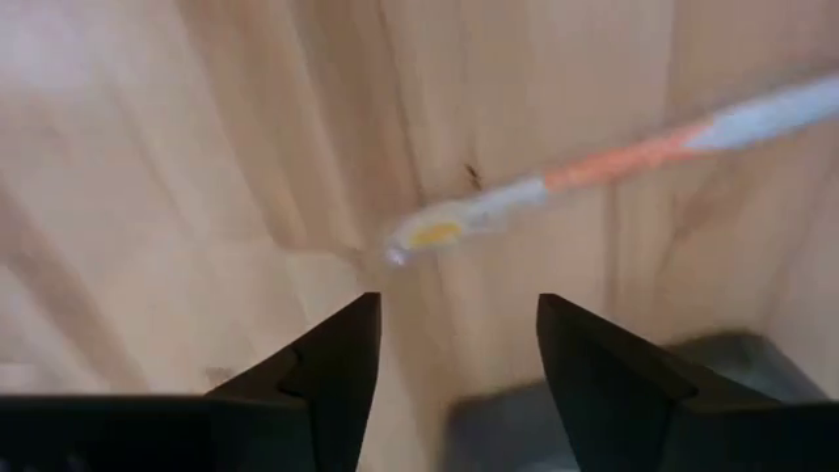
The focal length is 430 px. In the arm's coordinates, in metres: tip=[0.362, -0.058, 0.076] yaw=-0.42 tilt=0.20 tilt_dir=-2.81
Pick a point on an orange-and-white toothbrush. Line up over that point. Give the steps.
Orange-and-white toothbrush: at (747, 123)
Spot straight below the gripper: (473, 186)
Offset right in the picture ≈ 0.095 m
Offset up in the picture ≈ 0.033 m
Picture right, in the arm's axes = (cos(yaw), sin(yaw)) = (cos(-0.42), sin(-0.42)) = (0.913, -0.408)
Picture up, in the arm's axes = (-sin(yaw), cos(yaw)) = (0.408, 0.913)
Move = offset right × picture right + offset up × picture up = 0.095 × (0.913, -0.408) + 0.033 × (0.408, 0.913) = (0.100, -0.009) m
Goal = tip + move = (0.362, -0.058) + (0.100, -0.009) = (0.462, -0.067) m
Distance to move = √(0.100² + (-0.009)²) = 0.100 m
Lined up already (within 0.02 m)? 0.100 ≥ 0.02, so no
